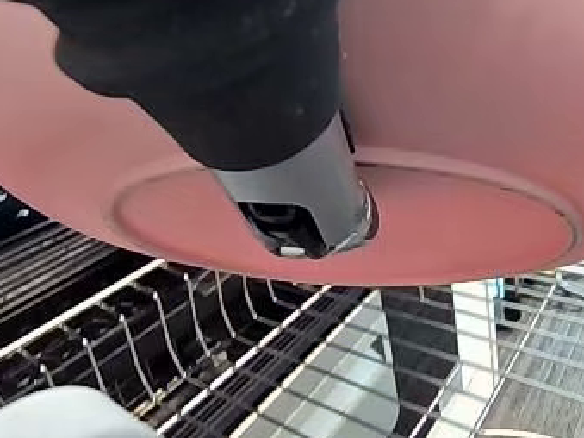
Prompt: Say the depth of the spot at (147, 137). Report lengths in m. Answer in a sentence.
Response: The camera depth at the spot at (147, 137) is 0.106 m.

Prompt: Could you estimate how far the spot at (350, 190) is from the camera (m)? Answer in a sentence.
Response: The z-distance from the camera to the spot at (350, 190) is 0.087 m.

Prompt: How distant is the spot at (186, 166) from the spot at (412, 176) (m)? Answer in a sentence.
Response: The distance separating the spot at (412, 176) and the spot at (186, 166) is roughly 0.048 m.

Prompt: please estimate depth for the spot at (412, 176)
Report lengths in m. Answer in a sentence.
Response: The z-distance from the camera to the spot at (412, 176) is 0.101 m.

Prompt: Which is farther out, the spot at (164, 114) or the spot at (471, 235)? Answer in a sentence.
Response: Depth comparison of the spot at (164, 114) and the spot at (471, 235): the farther is the spot at (471, 235).

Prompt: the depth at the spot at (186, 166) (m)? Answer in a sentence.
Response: The estimated depth of the spot at (186, 166) from the camera is 0.114 m.

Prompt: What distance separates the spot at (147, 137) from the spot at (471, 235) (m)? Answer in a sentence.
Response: Taking depth into account, the spot at (147, 137) and the spot at (471, 235) are 0.083 m apart.

